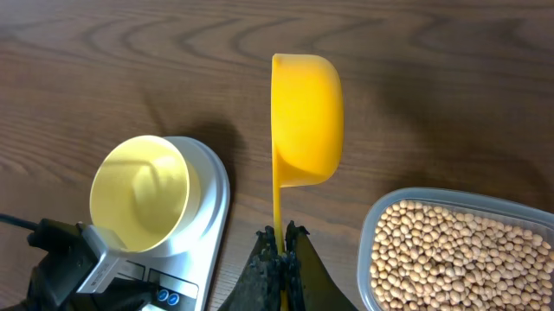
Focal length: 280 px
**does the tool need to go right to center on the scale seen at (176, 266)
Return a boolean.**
False

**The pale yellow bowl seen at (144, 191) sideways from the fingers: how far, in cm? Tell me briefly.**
Roughly 15.5 centimeters left.

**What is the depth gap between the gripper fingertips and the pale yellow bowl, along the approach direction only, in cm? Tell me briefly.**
21.1 centimeters more.

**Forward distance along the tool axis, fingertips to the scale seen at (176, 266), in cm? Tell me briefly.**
Looks like 16.3 centimeters.

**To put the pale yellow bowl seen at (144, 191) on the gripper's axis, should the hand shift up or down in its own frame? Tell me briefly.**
Shift down.

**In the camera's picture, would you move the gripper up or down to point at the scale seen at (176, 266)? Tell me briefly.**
Nudge it down.

